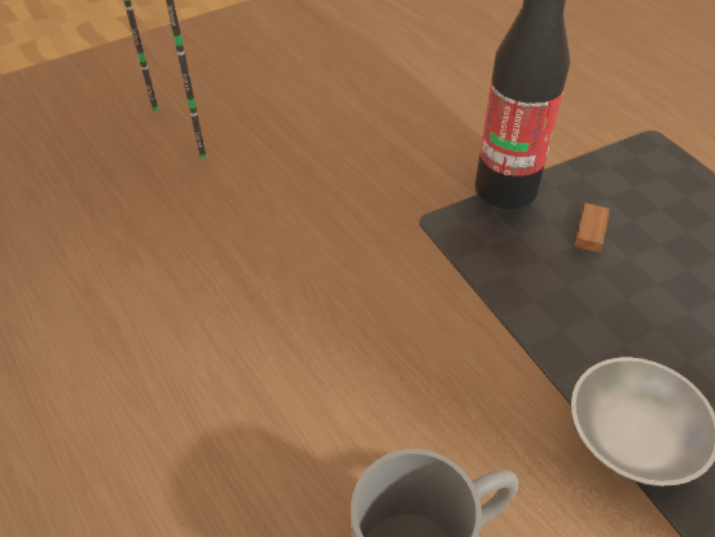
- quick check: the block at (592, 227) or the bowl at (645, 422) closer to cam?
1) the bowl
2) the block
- 1
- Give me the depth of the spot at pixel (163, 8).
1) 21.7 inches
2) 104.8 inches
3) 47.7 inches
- 2
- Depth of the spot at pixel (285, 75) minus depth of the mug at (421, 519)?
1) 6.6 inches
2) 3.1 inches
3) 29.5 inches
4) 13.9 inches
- 4
